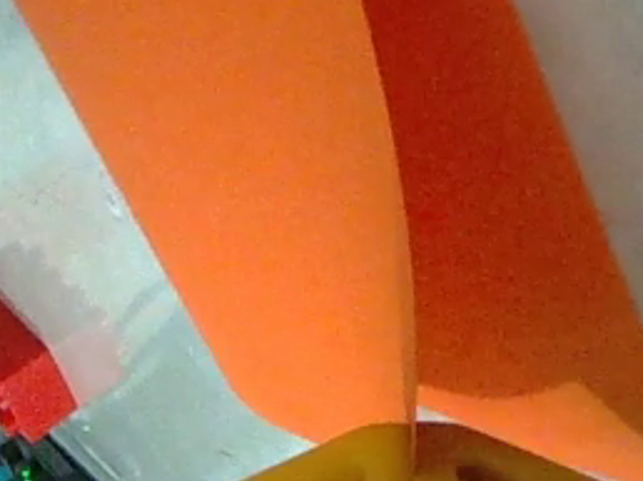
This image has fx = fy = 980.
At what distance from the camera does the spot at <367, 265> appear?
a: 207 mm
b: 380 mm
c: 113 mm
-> c
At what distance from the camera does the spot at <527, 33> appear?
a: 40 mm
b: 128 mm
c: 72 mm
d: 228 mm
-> c
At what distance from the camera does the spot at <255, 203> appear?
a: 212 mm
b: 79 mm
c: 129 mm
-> c
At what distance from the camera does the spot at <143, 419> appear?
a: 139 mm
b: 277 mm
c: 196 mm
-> b
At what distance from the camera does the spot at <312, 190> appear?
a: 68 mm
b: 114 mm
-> b
